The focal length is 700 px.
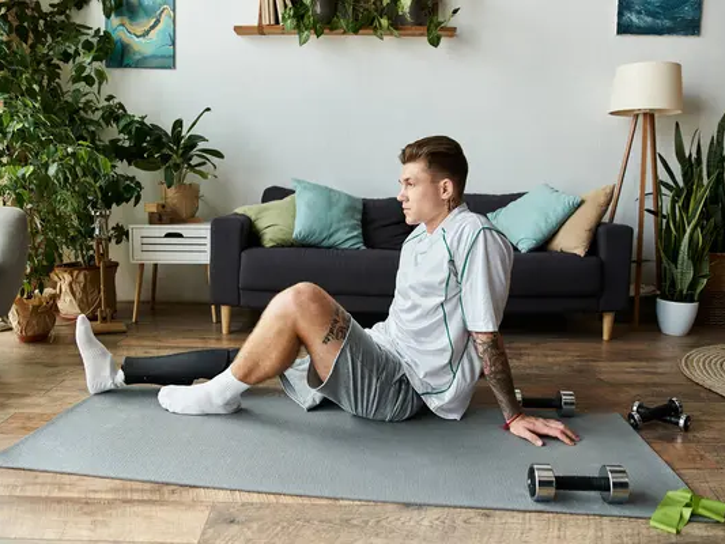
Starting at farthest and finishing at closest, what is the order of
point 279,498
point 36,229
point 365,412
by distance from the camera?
point 36,229 > point 365,412 > point 279,498

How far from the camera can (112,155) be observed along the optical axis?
158 inches

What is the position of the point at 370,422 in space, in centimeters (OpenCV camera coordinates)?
(3, 47, 220)

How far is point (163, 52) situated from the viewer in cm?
432

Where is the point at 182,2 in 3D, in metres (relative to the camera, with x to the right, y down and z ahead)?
(-1.10, -1.66, 4.29)

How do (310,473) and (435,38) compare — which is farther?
(435,38)

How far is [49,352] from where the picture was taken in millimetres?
3102

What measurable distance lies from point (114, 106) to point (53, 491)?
9.43 ft

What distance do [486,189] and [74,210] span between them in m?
2.42

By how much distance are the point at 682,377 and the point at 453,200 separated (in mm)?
1554

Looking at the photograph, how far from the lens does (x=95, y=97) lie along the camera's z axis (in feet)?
14.0

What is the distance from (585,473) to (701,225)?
249 centimetres

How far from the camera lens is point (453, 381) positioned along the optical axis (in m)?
2.04

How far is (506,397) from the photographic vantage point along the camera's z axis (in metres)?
1.98

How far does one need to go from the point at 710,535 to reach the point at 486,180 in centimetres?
307

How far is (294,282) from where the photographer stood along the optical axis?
3520 mm

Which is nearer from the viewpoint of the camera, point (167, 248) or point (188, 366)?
point (188, 366)

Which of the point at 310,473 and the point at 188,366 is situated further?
the point at 188,366

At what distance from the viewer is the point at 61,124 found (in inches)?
146

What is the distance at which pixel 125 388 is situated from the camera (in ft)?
8.14

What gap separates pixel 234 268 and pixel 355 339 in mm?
1735

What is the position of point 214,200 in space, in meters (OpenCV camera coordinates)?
(-0.94, -0.45, 4.45)

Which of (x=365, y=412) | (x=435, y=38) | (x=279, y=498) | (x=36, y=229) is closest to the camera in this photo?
(x=279, y=498)
